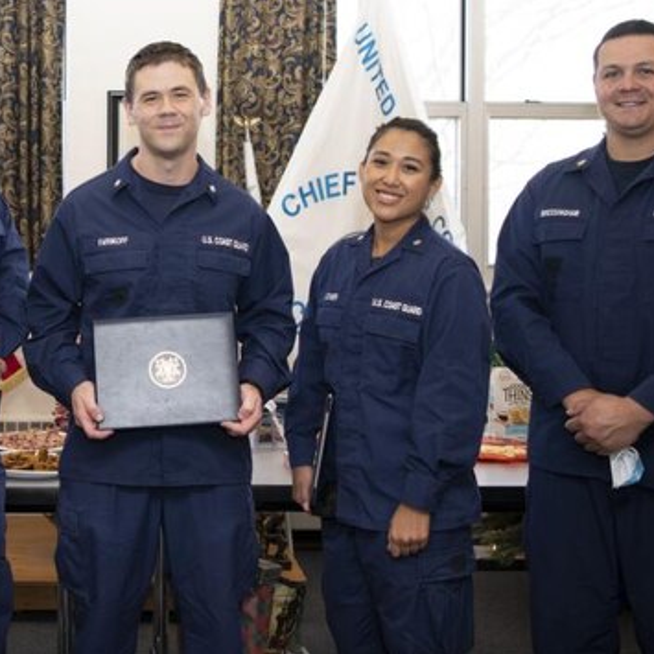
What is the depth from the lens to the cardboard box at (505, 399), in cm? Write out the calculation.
Opposite edges: (507, 367), (500, 439)
True size across the view ~ 22.5 cm
Size in the image = sqrt((507 - 500)**2 + (439 - 367)**2) = 72 px
Focal length ~ 1150 px
Distance from the camera = focal length * true size / size in the image = 1150 * 22.5 / 72 = 359.4 cm
